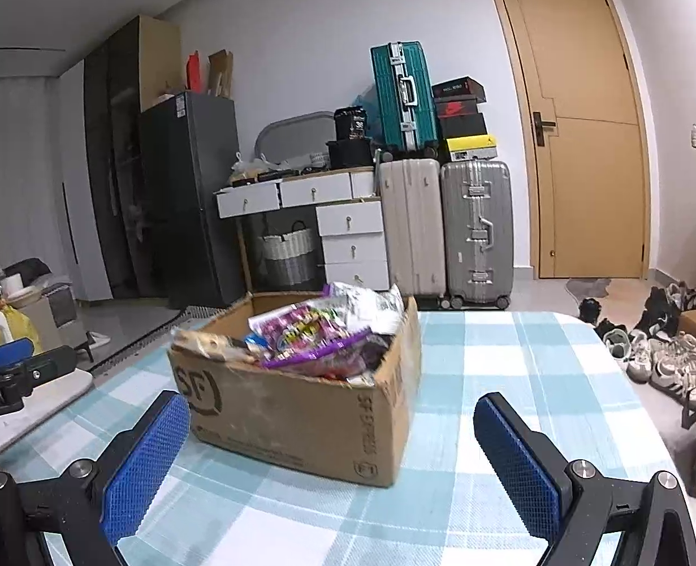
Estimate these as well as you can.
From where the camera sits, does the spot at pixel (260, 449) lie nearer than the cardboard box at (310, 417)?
No.
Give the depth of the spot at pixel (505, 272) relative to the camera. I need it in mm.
1787 millimeters.
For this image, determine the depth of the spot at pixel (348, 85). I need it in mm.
2192 millimeters.
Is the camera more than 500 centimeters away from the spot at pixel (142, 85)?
No.
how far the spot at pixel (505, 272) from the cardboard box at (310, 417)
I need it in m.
1.788 meters.
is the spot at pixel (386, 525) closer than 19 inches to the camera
Yes.
